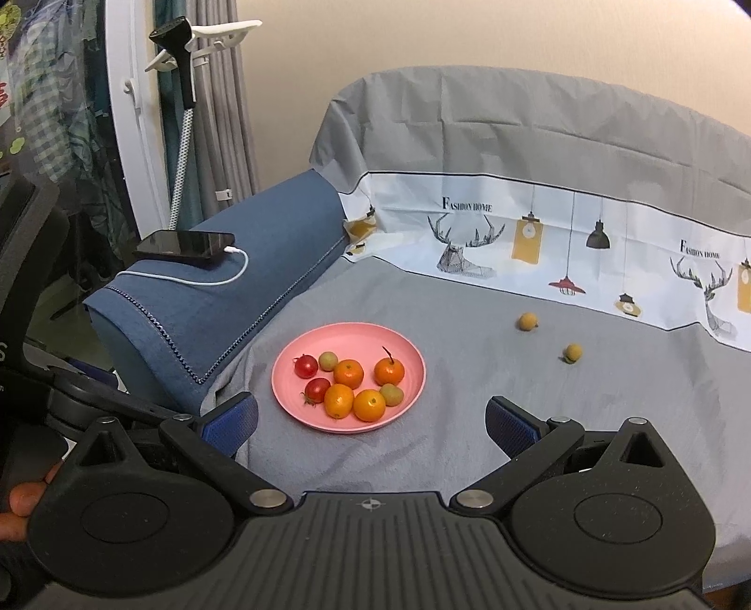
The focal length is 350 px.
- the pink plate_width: 198 mm
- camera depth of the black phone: 442 mm
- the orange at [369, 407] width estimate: 37 mm
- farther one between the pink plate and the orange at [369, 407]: the pink plate
